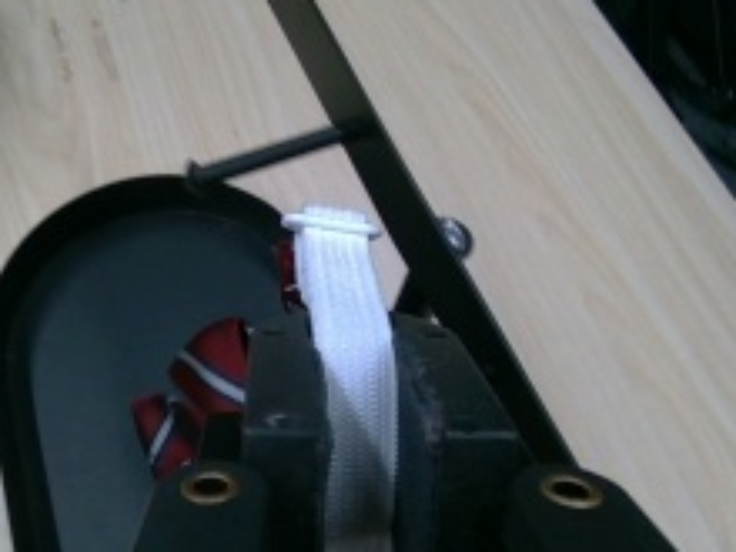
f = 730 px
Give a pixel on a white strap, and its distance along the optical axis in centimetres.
<352, 403>, 10 cm
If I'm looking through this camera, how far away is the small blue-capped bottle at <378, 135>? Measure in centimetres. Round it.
No small blue-capped bottle visible.
